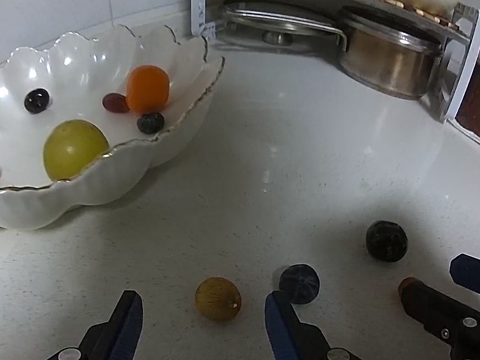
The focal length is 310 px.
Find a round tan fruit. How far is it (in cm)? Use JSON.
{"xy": [217, 298], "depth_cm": 14.6}
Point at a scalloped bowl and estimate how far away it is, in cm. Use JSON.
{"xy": [116, 184], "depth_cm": 16.5}
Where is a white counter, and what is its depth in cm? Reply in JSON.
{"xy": [306, 179], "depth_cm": 22.9}
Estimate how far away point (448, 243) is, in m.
0.185
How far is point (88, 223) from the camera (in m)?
0.200
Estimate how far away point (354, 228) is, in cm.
19.7
